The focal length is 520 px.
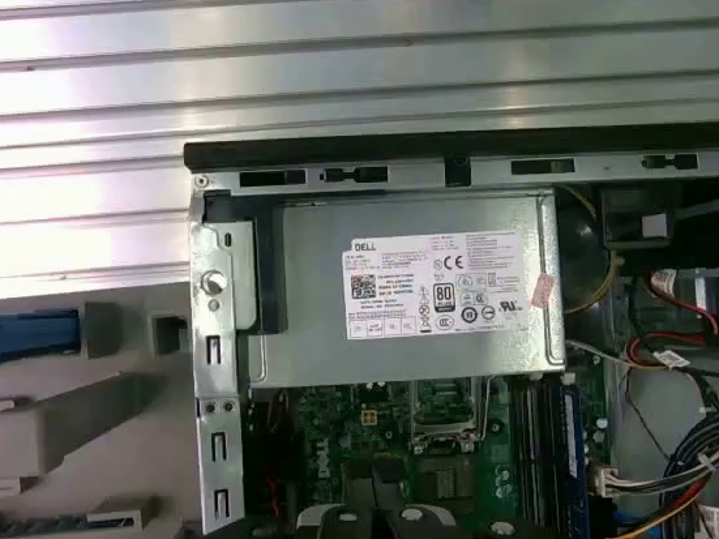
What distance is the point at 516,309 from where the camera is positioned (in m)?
0.223

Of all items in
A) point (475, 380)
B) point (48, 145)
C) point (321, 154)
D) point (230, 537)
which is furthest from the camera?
point (48, 145)

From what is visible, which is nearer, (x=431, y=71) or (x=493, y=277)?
(x=493, y=277)

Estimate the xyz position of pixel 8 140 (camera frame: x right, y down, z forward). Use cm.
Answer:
(-25.9, -9.6, 37.1)

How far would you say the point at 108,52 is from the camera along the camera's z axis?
1.245 feet

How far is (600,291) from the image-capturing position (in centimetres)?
33.2

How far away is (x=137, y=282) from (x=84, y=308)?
51 mm

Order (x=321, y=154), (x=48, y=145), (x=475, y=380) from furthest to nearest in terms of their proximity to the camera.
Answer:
(x=48, y=145) > (x=475, y=380) > (x=321, y=154)

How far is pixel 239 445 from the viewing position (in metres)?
0.200

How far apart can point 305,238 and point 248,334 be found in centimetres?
4.7

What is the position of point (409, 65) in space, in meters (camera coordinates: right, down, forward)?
(0.037, -0.153, 0.394)

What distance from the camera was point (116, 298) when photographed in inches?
14.25

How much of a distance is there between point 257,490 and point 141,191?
25.0 cm

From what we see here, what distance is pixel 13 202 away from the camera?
0.368 metres

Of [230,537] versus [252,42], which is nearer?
[230,537]

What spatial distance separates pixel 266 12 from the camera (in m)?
0.389

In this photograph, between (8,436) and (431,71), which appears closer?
(8,436)

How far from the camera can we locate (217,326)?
0.202 meters

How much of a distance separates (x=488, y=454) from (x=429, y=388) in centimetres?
6.1

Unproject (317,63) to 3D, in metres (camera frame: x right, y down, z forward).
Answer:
(-0.031, -0.154, 0.389)

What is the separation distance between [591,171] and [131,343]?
30.8 cm

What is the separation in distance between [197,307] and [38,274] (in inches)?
9.30

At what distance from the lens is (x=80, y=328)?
322mm
